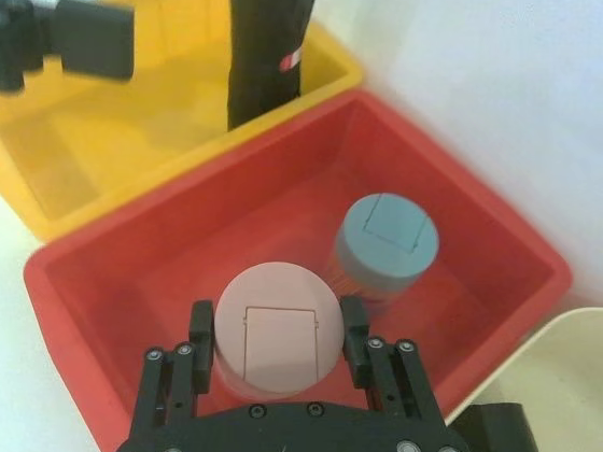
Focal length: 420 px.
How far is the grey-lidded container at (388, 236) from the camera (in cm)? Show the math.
Real size ≈ 5.2 cm
Edge pixels: (353, 279), (417, 204)
Size in the image = √((417 − 353)² + (279 − 204)²) = 99 px
Distance = focal length × real size / size in the image = 420 × 5.2 / 99 = 22.1 cm
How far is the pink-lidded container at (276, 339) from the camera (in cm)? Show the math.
Real size ≈ 5.1 cm
Edge pixels: (278, 262), (278, 395)
Size in the image = 395 − 262 = 133 px
Distance = focal length × real size / size in the image = 420 × 5.1 / 133 = 16.1 cm
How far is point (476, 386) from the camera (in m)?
0.19
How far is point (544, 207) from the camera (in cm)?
24.8
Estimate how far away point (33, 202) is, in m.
0.23
